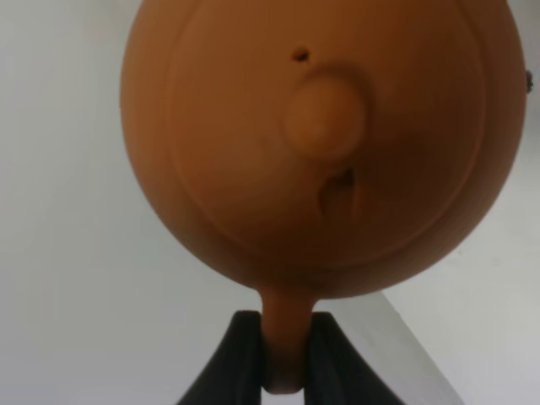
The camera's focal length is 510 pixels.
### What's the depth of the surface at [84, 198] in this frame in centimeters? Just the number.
39.2

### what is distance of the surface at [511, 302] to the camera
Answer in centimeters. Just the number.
26.0

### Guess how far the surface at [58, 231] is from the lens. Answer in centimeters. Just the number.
38.4

